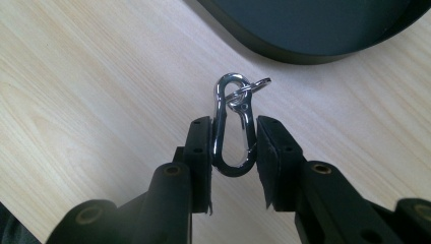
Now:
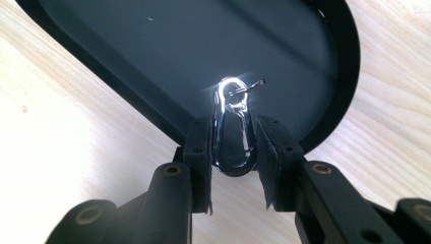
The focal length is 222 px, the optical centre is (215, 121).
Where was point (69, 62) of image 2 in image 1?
out of view
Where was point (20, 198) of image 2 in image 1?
[31, 95]
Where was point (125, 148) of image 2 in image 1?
[158, 43]
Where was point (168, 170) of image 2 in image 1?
on the gripper
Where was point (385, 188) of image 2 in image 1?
out of view
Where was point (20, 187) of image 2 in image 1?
[33, 82]
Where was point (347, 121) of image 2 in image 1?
[429, 25]
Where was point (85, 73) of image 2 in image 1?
out of view
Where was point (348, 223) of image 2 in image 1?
on the gripper
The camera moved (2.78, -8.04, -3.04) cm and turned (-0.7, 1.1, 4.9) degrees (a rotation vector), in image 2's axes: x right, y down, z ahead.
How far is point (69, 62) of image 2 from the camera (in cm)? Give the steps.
Match in image 1: out of view, so can't triangulate
Depth by eye ≈ 19.1 cm
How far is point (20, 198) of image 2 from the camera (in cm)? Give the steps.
Match in image 1: (31, 95)
Lens distortion: small
With the camera's turn undone = (31, 95) rotated by (0.7, -1.1, -4.9) degrees = (22, 108)
Parallax in y = 108 - 198 = -90 px
Pixels from centre = 108 - 121 = -13 px
Depth = (focal length * move down - pixels from centre * move ahead) / parallax = (222 * (-8.04) - (-13) * (-3.04)) / (-90) = (-1784.88 - 39.52) / (-90) = -1824.4 / (-90) = 20.3 cm
